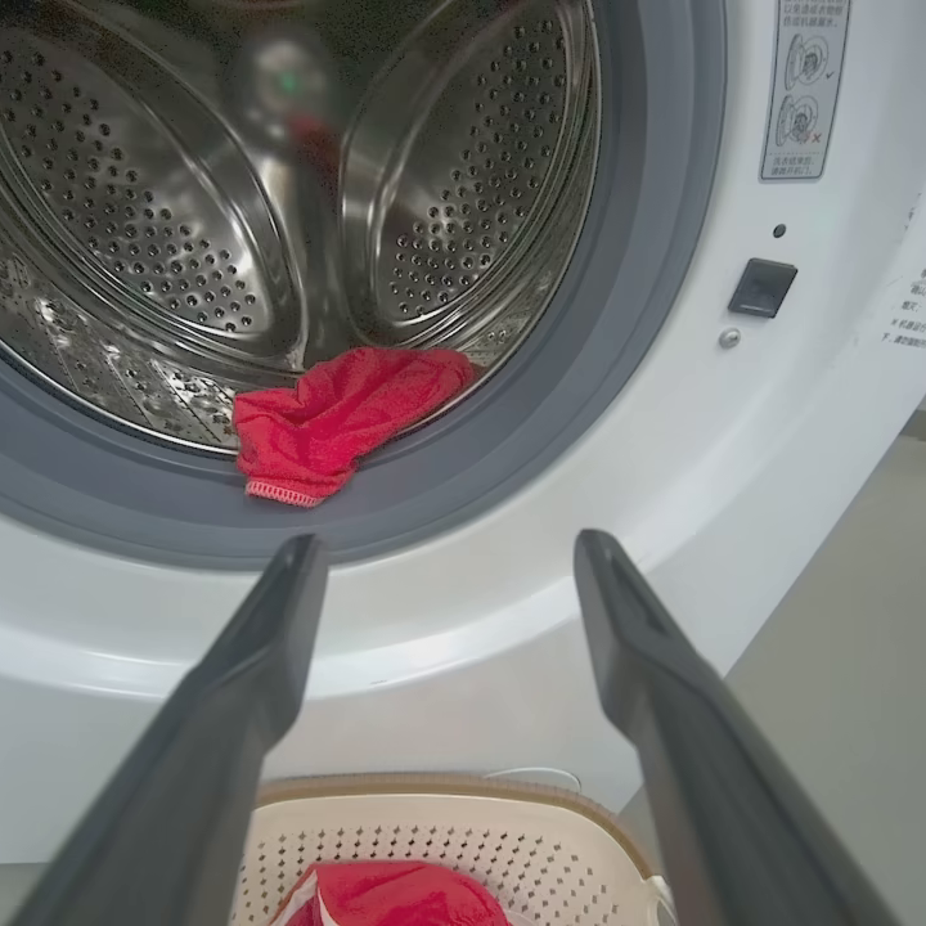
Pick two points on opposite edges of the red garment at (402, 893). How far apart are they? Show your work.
Real span ≈ 13.5 cm
Edge pixels: (290, 893), (488, 893)
Apparent span = 488 - 290 = 198 px
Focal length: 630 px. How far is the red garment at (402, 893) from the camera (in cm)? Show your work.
Distance = focal length * real span / apparent span = 630 * 13.5 / 198 = 43.0 cm
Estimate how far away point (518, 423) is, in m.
0.27
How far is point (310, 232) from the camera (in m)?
0.52
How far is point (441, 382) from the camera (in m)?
0.35
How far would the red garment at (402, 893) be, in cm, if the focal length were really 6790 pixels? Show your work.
Distance = focal length * real span / apparent span = 6790 * 13.5 / 198 = 463.0 cm
